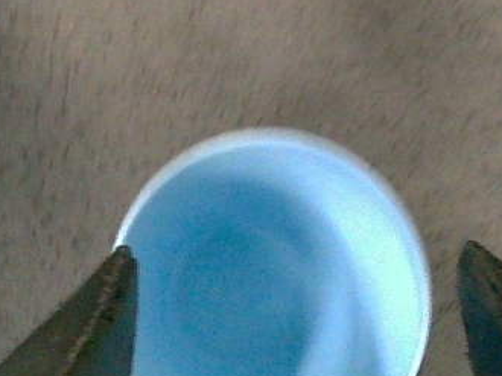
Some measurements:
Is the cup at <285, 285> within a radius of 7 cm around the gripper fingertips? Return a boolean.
false
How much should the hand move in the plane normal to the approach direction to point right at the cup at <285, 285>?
right by 0.5 cm / down by 9.1 cm
